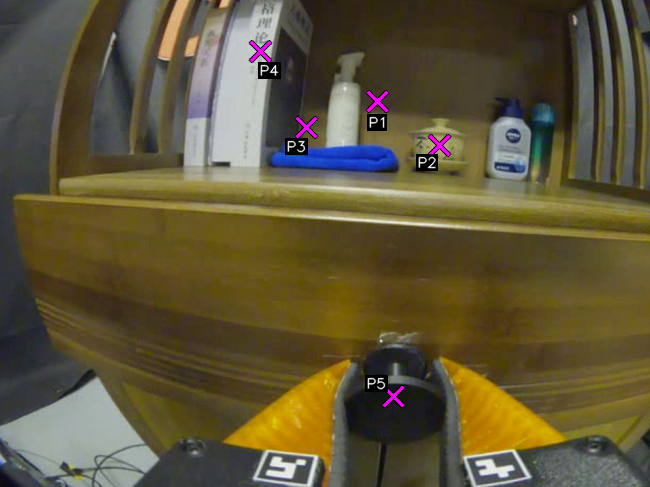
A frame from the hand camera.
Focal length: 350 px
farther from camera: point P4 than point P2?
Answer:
nope
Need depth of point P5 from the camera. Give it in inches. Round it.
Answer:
5
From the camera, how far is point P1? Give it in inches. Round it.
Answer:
19
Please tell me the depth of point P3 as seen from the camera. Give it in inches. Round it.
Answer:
21
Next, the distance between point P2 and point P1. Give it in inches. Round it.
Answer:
6
